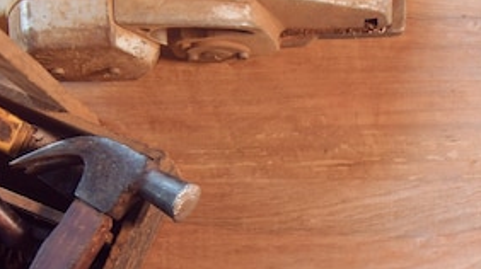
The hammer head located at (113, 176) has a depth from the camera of 1.069 m.
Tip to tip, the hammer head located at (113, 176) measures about 0.125 m.
